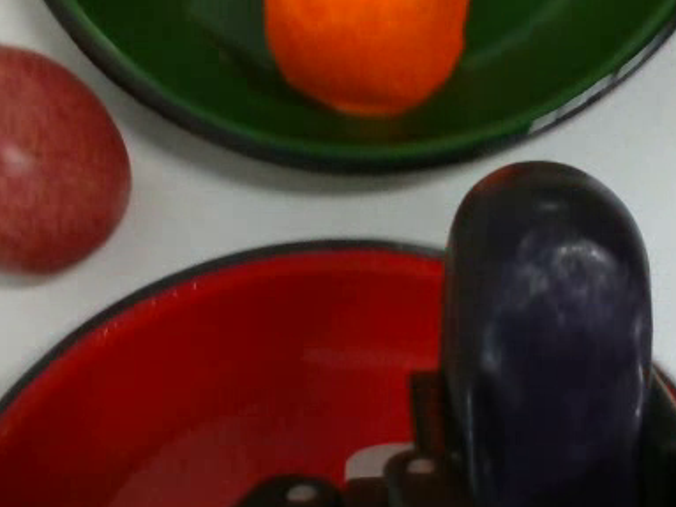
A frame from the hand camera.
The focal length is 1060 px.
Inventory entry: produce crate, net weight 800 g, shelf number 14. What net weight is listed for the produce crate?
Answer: 800 g
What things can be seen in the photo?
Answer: Two bowls, an eggplant, an orange item, a round reddish item, and part of a gripper
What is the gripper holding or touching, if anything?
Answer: The gripper appears to be holding a dark purple eggplant.
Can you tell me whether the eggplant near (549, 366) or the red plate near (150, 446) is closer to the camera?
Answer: That would be the eggplant.
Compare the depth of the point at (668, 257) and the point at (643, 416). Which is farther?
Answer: The point at (668, 257) is the more distant one.
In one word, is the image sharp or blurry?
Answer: Blurry
